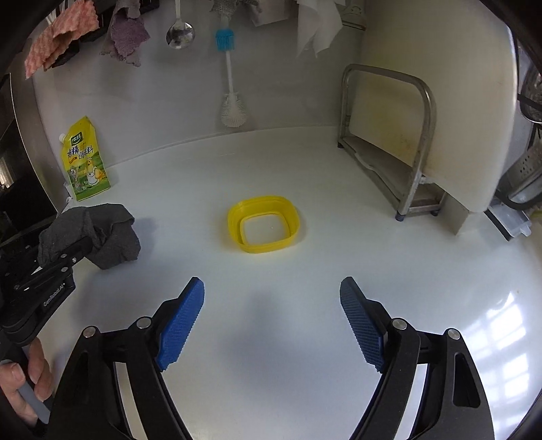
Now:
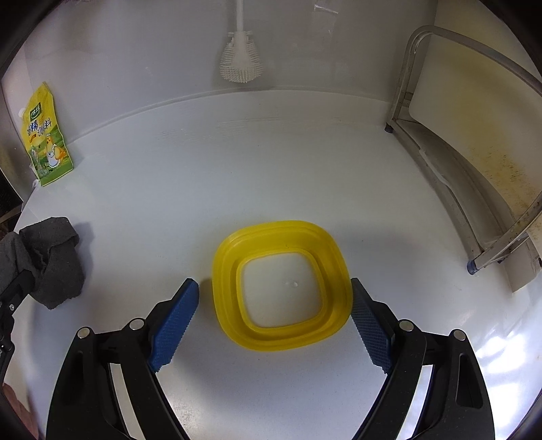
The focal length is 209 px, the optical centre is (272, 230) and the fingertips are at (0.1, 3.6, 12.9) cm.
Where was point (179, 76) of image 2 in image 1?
[192, 123]
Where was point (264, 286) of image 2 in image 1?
[256, 229]
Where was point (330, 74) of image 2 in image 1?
[293, 114]
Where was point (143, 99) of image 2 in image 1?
[166, 138]
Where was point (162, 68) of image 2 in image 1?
[181, 118]
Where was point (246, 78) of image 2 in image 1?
[237, 124]
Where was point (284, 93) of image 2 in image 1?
[263, 132]
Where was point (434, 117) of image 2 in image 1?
[361, 128]
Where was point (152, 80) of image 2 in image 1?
[174, 125]
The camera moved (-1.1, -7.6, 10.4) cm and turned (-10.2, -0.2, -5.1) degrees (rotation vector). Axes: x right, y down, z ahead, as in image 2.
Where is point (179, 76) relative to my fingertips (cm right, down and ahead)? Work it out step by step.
Same point in image 1: (192, 123)
Lens distortion: too large to triangulate
Depth by eye ≈ 17.5 cm
Right of the camera ≈ -10.8 cm
Down from the camera ≈ -18.0 cm
From the fingertips = (right, down, depth) - fingertips = (-10.8, -18.0, 17.5) - (0.1, 3.6, 12.9) = (-10.9, -21.6, 4.6) cm
Between the fingers? no
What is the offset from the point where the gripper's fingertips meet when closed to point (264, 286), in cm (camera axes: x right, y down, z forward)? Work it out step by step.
Same point in image 1: (256, 229)
Lens distortion: small
Without the rotation = (256, 229) rotated by (10.2, 0.2, 5.1) degrees = (258, 190)
Disparity in y = 190 - 286 = -96 px
Pixels from centre = 190 - 230 = -40 px
Depth = (focal length * move down - pixels from centre * move ahead) / disparity = (209 * (-7.6) - (-40) * 10.4) / (-96) = (-1588.4 - (-416)) / (-96) = -1172.4 / (-96) = 12.2 cm
Right of the camera = (x - centre x) * depth / focal length = (264 - 272) * 12.2 / 209 = -0.5 cm
Down from the camera = (y - centre y) * depth / focal length = (286 - 230) * 12.2 / 209 = 3.3 cm
From the fingertips = (right, down, depth) - fingertips = (-0.5, 3.3, 12.2) - (0.1, 3.6, 12.9) = (-0.6, -0.3, -0.7) cm
Between the fingers? yes
